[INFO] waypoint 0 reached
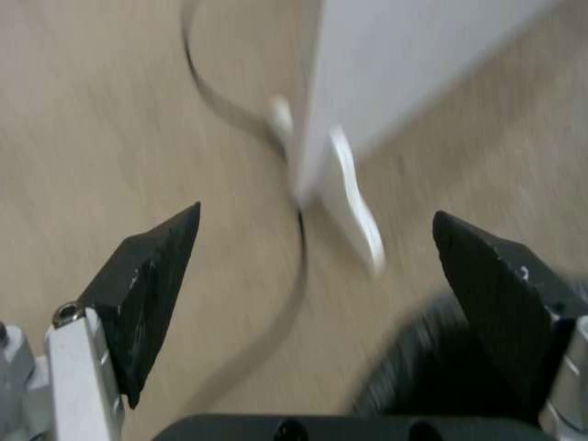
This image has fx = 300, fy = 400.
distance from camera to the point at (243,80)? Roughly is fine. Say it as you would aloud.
sixty-six centimetres

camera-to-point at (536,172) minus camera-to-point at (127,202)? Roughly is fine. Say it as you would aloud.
fourteen centimetres

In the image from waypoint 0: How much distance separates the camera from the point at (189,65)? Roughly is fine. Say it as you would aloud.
sixty-six centimetres

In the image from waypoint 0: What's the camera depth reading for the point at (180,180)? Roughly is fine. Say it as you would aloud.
fifty-two centimetres

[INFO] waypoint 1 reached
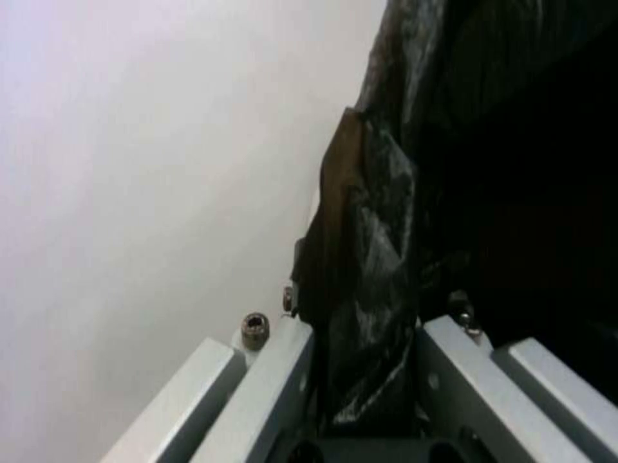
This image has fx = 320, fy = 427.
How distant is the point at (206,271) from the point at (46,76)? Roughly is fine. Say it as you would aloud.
fifteen centimetres

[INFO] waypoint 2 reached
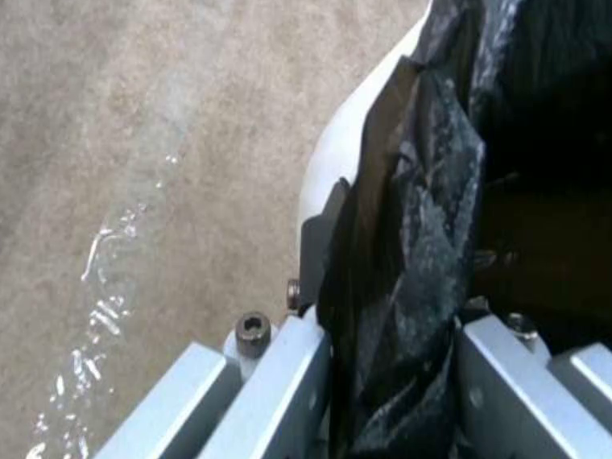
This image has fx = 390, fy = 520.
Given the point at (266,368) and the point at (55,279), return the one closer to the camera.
the point at (266,368)

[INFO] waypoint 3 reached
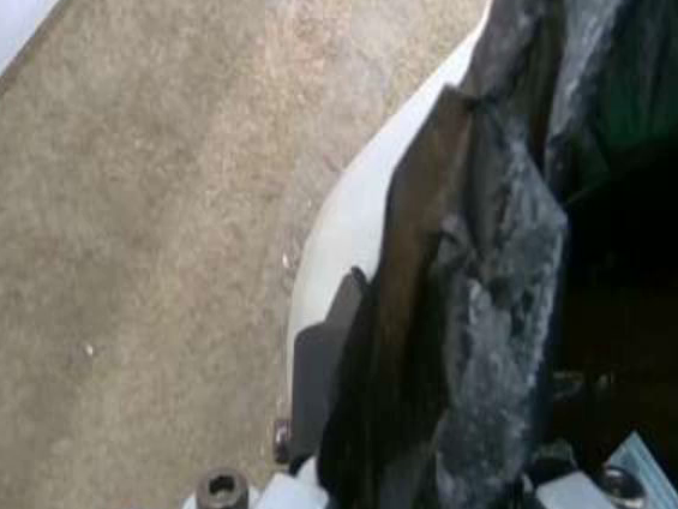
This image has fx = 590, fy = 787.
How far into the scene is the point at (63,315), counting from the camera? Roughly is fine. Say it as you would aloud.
thirty-five centimetres

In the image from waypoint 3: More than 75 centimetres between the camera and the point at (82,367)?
no

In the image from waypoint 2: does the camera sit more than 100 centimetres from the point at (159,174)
no

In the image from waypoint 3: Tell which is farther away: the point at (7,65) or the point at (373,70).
the point at (373,70)

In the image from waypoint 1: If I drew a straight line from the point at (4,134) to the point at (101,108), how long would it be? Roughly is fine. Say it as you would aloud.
six centimetres

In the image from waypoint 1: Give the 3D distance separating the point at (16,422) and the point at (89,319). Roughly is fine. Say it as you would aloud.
six centimetres

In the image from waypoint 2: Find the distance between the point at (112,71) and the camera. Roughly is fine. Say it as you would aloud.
forty-eight centimetres

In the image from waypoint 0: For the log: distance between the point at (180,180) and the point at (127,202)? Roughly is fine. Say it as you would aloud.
nine centimetres

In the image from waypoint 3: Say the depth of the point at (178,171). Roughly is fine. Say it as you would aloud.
forty-two centimetres

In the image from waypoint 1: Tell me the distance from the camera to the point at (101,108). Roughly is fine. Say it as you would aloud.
twenty-two centimetres

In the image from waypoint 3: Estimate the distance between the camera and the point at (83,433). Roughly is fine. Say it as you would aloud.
thirty-two centimetres

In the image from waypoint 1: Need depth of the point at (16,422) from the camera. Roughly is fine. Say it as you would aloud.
nineteen centimetres

